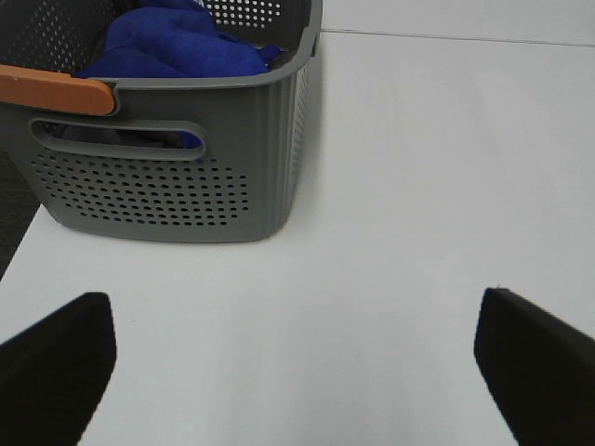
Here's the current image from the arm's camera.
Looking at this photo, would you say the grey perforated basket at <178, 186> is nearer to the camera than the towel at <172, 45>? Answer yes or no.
Yes.
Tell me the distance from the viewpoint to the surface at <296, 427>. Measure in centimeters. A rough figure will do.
About 33 cm.
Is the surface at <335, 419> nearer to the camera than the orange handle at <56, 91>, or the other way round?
The orange handle at <56, 91>.
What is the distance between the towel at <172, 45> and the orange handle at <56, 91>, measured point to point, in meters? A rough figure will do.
About 0.21 m.
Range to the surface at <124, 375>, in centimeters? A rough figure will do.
About 35 cm.
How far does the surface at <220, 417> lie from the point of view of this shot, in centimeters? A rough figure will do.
About 34 cm.
